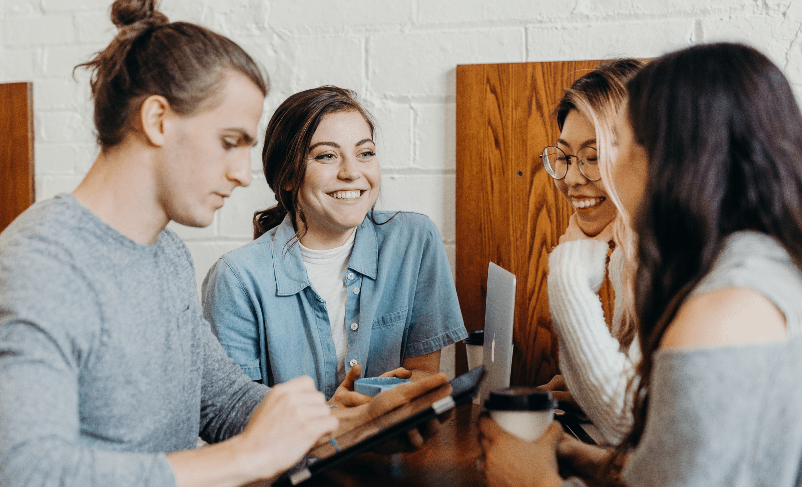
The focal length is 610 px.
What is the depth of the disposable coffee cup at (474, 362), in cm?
130.8
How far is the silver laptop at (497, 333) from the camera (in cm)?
102.1
